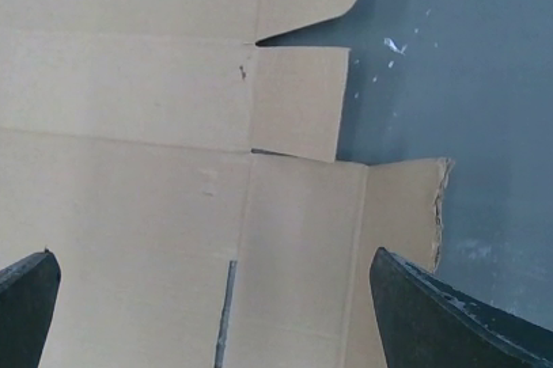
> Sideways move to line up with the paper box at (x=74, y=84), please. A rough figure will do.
4 in to the left
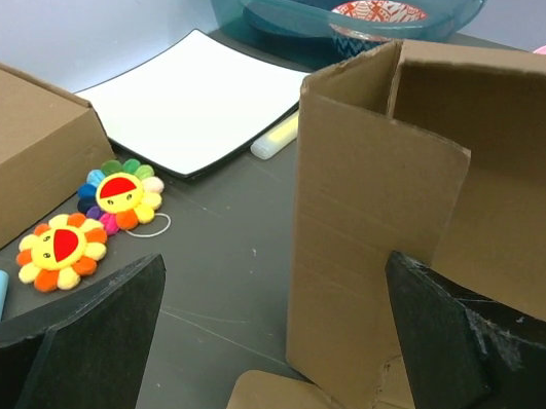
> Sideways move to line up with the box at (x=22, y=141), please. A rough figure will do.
8 in to the left
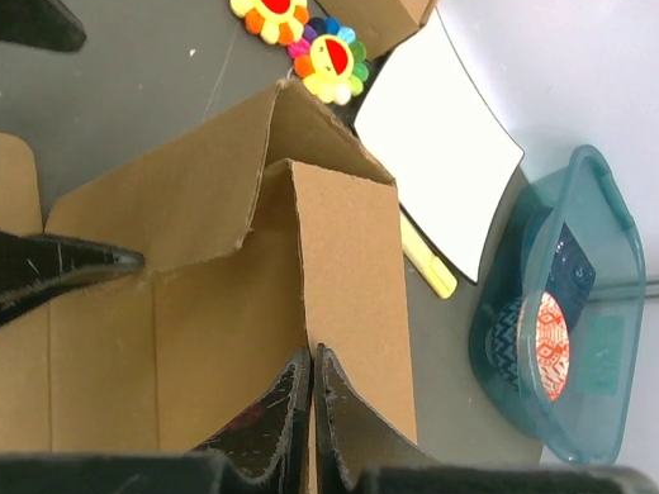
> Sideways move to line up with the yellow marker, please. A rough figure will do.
4 in to the right
